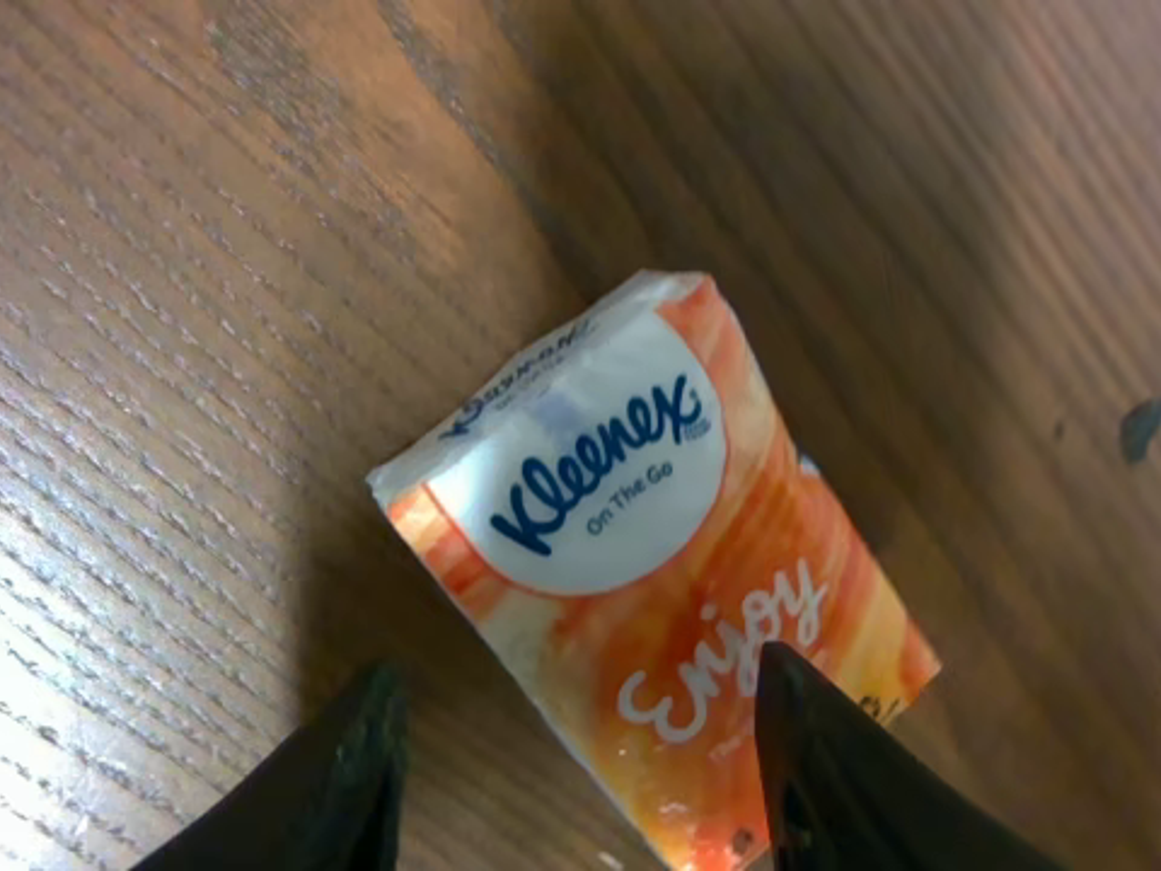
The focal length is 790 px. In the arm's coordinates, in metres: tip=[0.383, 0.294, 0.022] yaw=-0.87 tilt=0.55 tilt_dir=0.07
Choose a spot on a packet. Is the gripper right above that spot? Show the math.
Packet: pixel (622, 521)
Spot straight below the gripper: (554, 712)
Error right in the image ~ 0.007 m
Error up in the image ~ 0.024 m
Image right, in the arm's axes = (cos(yaw), sin(yaw)) = (cos(-0.87), sin(-0.87)) = (0.645, -0.764)
Image up, in the arm's axes = (-sin(yaw), cos(yaw)) = (0.764, 0.645)
Move = error right * image right + error up * image up = 0.007 * (0.645, -0.764) + 0.024 * (0.764, 0.645) = (0.023, 0.010) m
Target = tip + move = (0.383, 0.294) + (0.023, 0.010) = (0.406, 0.304) m
Distance to move = sqrt(0.023**2 + 0.010**2) = 0.025 m
Lined up (within 0.02 m)? 0.025 >= 0.02, so no
